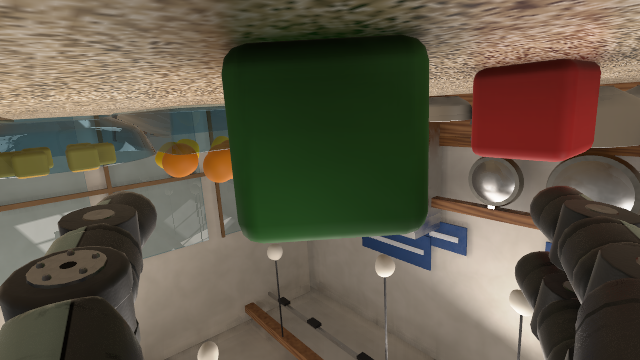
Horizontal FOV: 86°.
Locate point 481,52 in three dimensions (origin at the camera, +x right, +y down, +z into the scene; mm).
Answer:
(70, -55, 150)

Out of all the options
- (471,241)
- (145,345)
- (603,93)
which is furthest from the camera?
(145,345)

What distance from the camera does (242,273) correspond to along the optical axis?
16.299ft

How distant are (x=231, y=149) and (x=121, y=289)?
0.046 meters

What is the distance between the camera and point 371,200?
10.0 cm

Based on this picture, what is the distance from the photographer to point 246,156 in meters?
0.097

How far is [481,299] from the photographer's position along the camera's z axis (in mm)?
3529

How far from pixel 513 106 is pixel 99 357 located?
23.5cm

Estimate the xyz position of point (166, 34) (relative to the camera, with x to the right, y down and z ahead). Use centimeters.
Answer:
(-3.6, -3.4, 8.2)

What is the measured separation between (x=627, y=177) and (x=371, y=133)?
9.949ft

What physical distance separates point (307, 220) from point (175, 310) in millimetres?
4974

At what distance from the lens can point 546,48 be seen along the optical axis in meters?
0.149

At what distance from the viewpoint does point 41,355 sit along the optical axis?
62 mm

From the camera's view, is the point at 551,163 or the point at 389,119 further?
the point at 551,163

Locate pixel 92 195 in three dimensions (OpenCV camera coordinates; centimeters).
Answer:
(-239.8, 16.3, 364.6)

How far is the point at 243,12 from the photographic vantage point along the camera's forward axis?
0.221 feet

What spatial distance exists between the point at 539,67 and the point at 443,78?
0.409 ft

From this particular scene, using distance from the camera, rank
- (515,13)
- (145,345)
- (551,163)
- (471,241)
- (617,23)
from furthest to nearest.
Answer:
(145,345) > (471,241) > (551,163) > (617,23) > (515,13)

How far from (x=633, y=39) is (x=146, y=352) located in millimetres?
5173

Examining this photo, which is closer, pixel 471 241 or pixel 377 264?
pixel 377 264

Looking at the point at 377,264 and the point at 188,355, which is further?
the point at 188,355

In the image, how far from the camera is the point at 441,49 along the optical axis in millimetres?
134

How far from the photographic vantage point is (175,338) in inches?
175.64
